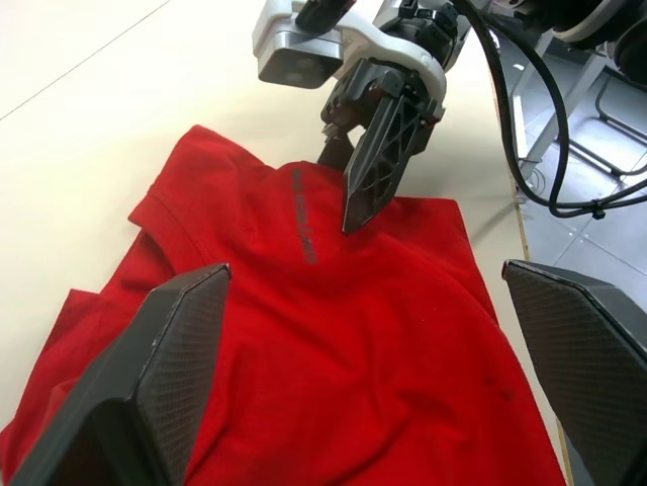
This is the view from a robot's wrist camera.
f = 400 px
Relative to the point at 527,324, how far back does the point at 76,313 sit? Give it in centimeters. Round it. Number only.
9
Relative to the point at 586,367, how far back does the point at 315,333 sit? Give it in centimeters. Round it. Number only.
12
Report the depth value at the point at 291,289. Give it in centimeters. Round it. Number only.
20
Give me the depth of the point at 101,263. Give it in centimeters. Round it. Number only.
20
What's the camera depth reading for the point at 423,327? Give it in centimeters. Round it. Number only.
20
